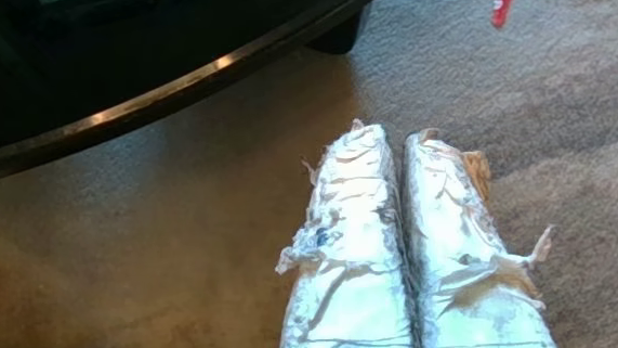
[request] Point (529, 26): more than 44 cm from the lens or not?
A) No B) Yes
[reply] B) Yes
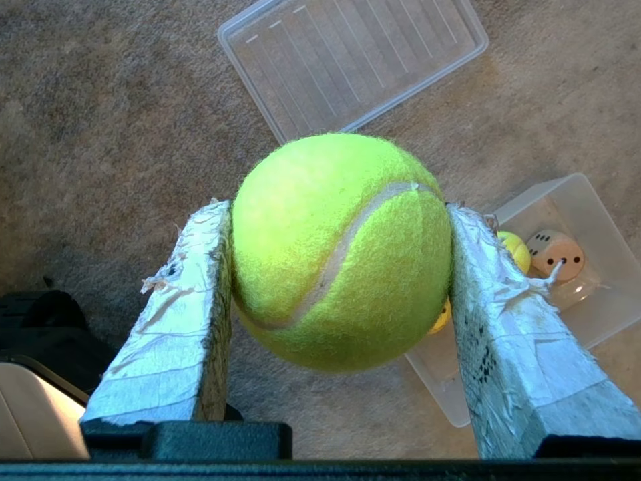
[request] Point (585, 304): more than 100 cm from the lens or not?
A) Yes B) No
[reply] B) No
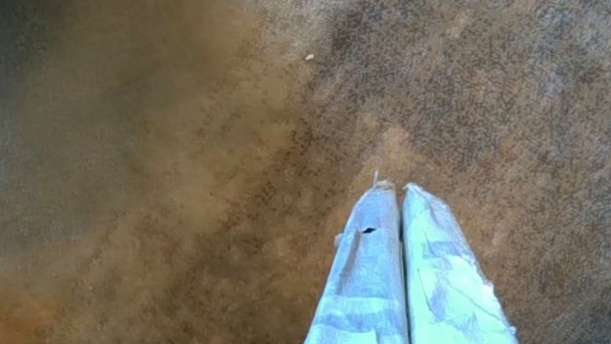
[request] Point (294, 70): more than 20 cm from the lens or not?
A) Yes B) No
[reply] A) Yes
